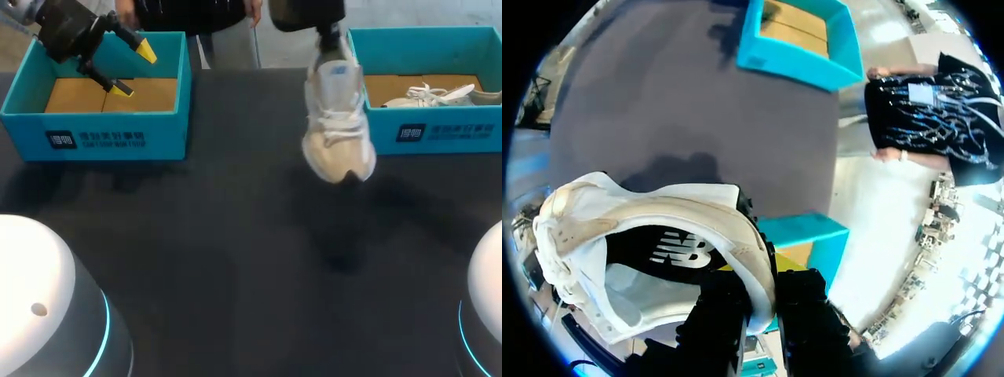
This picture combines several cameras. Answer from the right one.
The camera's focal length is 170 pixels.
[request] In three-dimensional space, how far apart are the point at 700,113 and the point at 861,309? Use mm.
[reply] 5574 millimetres.
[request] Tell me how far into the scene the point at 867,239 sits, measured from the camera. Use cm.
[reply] 213.9 centimetres.
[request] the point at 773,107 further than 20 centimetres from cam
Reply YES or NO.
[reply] YES.
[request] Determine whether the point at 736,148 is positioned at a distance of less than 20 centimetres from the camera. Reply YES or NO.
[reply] NO.
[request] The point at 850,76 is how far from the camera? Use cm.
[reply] 28.8 centimetres.
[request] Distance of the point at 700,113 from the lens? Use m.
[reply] 0.328 metres.
